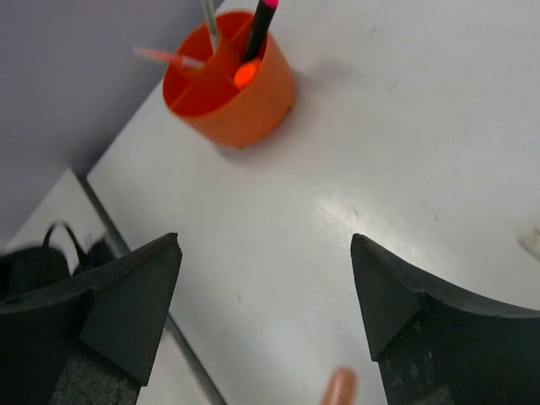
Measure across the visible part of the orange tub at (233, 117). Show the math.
Physical size ≈ 15.6 cm
Edge pixels: (187, 37), (275, 126)
Size in pixels = √((275 − 187)² + (126 − 37)²) = 125 px
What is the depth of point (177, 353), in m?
0.379
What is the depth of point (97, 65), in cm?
54.2
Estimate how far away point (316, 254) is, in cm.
34.7
